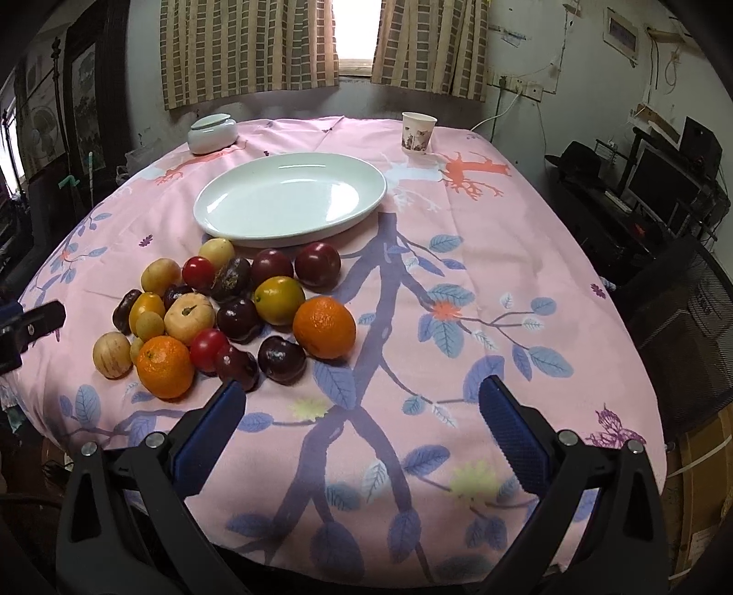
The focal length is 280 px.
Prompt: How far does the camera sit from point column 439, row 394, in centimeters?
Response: 18.4 cm

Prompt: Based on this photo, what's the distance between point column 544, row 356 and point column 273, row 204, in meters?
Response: 0.363 m

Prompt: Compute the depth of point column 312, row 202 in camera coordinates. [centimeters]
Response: 35.9 cm

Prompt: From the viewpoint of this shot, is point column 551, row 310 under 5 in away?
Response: No

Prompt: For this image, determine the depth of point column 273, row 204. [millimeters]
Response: 354 mm

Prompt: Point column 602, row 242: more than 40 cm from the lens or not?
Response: Yes

